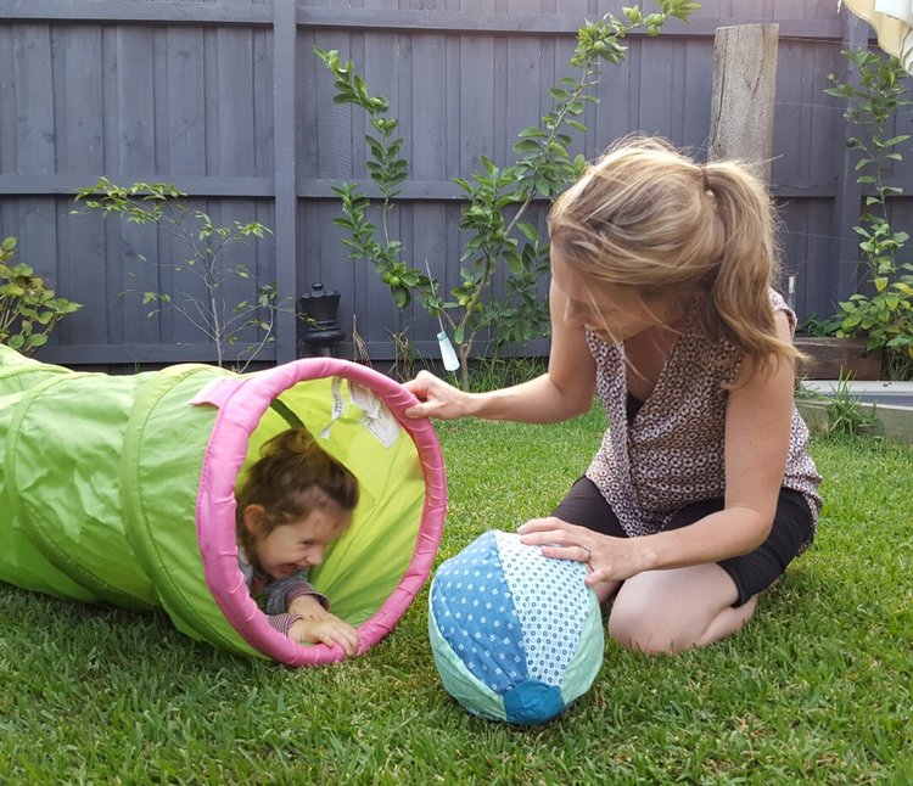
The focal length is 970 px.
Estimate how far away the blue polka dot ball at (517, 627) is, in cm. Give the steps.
Edges: (515, 535), (515, 724)
Physical span ≈ 32.0 cm
Apparent span = 724 - 535 = 189 px
Distance = focal length * physical span / apparent span = 970 * 32.0 / 189 = 164.2 cm
